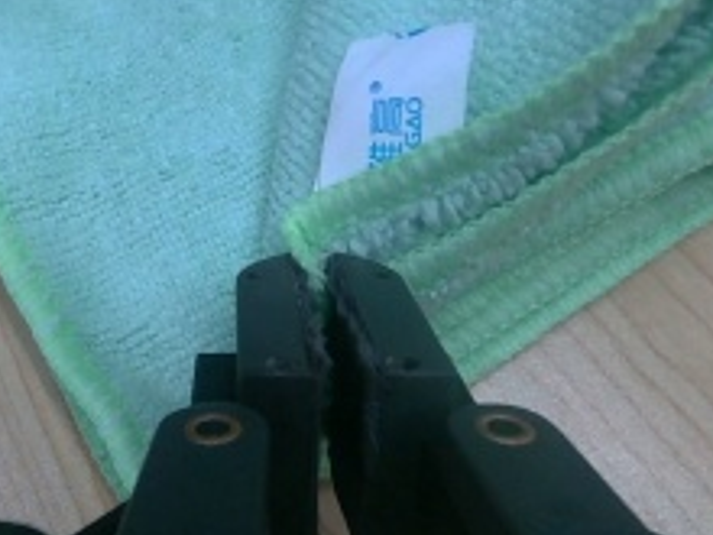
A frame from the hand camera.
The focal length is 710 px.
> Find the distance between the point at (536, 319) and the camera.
107 millimetres
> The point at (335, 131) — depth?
104 millimetres
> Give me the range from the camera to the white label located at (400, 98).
104 millimetres
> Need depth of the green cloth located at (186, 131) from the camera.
123 millimetres
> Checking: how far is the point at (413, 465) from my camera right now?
73 millimetres
